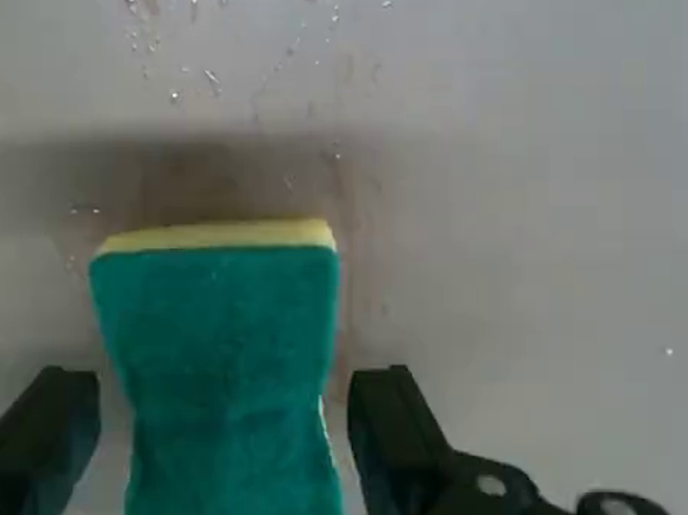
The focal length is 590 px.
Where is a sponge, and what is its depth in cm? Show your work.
Pixel: (218, 311)
Edges: (124, 390), (321, 385)
Size in the image = sqrt((321 - 124)^2 + (390 - 385)^2) = 197 px
Real size ≈ 5.3 cm
Depth = focal length * real size / size in the image = 590 * 5.3 / 197 = 15.9 cm
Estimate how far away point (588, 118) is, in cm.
18.0
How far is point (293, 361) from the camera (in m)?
0.154
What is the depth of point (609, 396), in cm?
20.5
